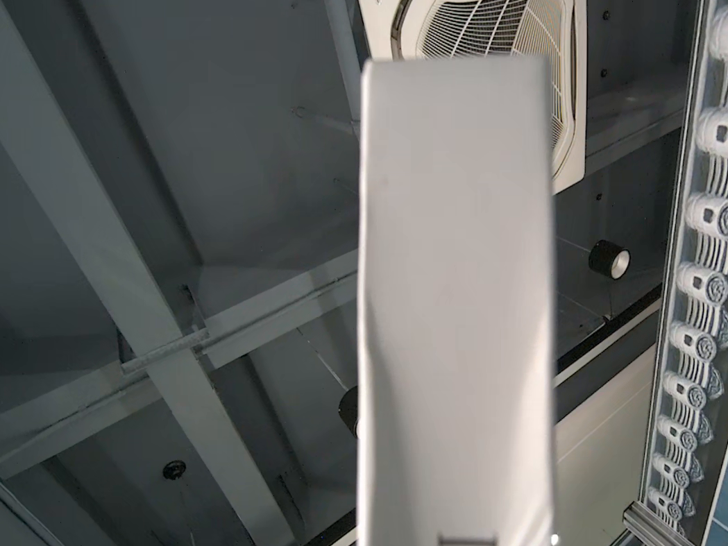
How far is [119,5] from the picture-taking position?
1.87m

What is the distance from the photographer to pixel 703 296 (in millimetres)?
469

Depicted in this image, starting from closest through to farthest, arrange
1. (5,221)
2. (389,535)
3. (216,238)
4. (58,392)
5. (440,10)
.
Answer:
(389,535)
(440,10)
(58,392)
(5,221)
(216,238)

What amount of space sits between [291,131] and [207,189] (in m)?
0.43

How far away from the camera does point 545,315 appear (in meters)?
0.07

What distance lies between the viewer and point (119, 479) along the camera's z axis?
243.0 centimetres

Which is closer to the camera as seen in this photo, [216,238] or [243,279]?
[243,279]

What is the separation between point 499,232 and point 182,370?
1.85m

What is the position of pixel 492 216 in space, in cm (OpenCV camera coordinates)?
(2.0, -0.8, 6.9)

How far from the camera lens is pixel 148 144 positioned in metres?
2.04

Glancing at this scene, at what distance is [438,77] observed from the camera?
0.07m

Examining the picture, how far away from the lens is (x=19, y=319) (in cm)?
200.2

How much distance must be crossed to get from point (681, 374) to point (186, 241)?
6.689 ft

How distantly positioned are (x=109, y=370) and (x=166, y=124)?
901 millimetres

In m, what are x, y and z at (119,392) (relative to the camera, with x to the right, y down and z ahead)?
(-0.832, 0.400, 1.801)

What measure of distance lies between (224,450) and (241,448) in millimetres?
64

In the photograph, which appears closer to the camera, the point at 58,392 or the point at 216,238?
the point at 58,392

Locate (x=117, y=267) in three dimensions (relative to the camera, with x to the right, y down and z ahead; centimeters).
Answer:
(-72.6, -0.8, 158.1)

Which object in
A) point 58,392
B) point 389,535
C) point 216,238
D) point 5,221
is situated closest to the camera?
point 389,535

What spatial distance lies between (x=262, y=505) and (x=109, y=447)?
765 millimetres

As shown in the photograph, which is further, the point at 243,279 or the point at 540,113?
the point at 243,279

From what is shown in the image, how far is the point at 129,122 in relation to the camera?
6.518 feet

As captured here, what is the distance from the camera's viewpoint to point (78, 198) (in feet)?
4.88
